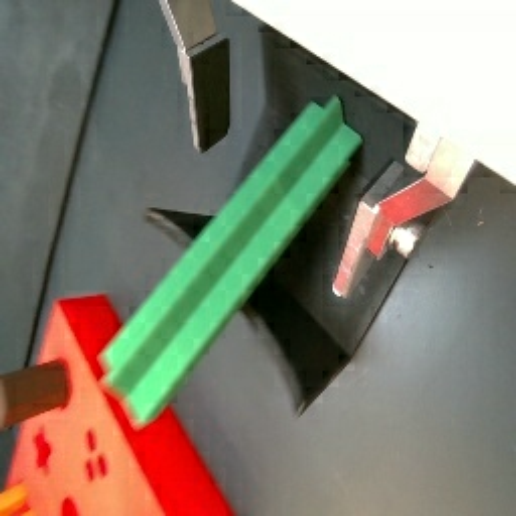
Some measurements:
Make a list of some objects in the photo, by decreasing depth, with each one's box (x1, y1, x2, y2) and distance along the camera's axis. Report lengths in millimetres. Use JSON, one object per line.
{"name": "red shape sorter", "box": [8, 296, 232, 516], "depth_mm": 277}
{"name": "brown wooden rod", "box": [0, 361, 69, 429], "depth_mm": 262}
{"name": "green plastic block", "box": [101, 97, 361, 425], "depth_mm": 140}

